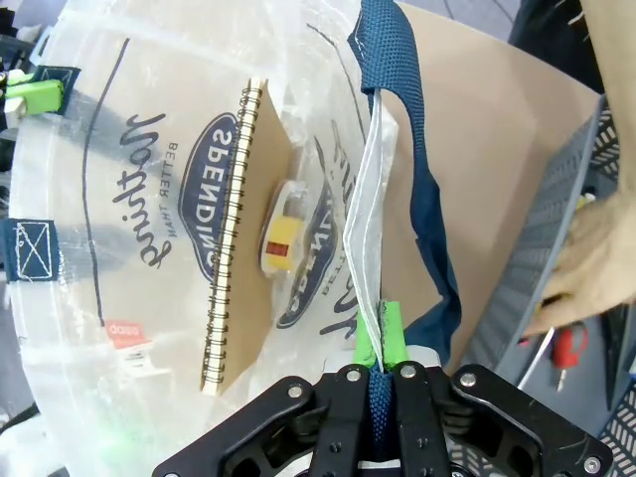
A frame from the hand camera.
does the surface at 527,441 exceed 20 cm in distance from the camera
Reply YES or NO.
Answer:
NO
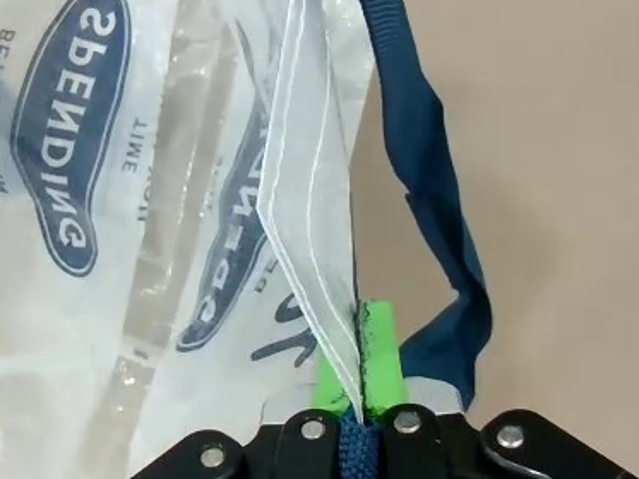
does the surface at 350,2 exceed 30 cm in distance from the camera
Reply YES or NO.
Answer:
NO
